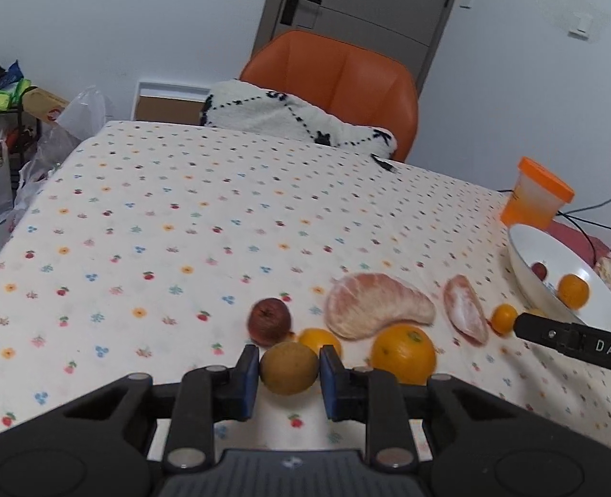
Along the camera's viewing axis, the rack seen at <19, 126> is one hundred ten centimetres out.
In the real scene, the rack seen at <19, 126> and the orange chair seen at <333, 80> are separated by one hundred thirty-two centimetres, point to point.
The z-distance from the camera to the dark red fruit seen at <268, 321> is eighteen centimetres.
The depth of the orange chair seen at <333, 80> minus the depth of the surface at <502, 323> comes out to sixty-two centimetres.
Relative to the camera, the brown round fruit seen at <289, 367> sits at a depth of fourteen centimetres.
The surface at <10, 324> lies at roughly fourteen centimetres from the camera.
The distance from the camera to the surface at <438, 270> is thirty-one centimetres.
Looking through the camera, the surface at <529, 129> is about one hundred four centimetres away.
